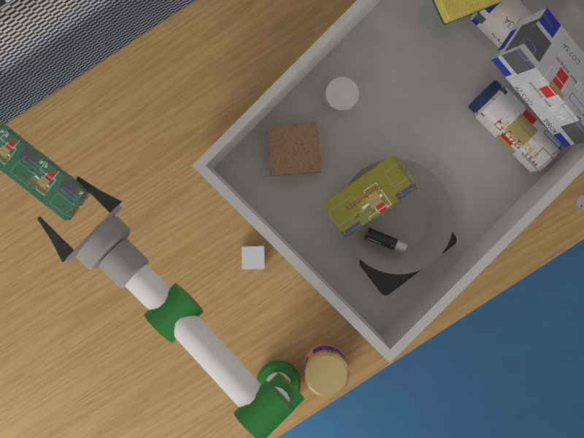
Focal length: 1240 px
depth to the can at 326,370 - 1.83 m
the battery at 385,240 depth from viewpoint - 1.89 m
camera-to-box at 293,149 distance - 1.91 m
distant one of the cylinder at 342,94, the surface at 355,406 - the surface at 355,406
the surface at 387,350 depth estimate - 1.78 m
the surface at 528,5 range from camera - 1.94 m
closer: the surface at 564,311 or the surface at 417,82 - the surface at 417,82
measured depth of the surface at 287,420 - 1.95 m
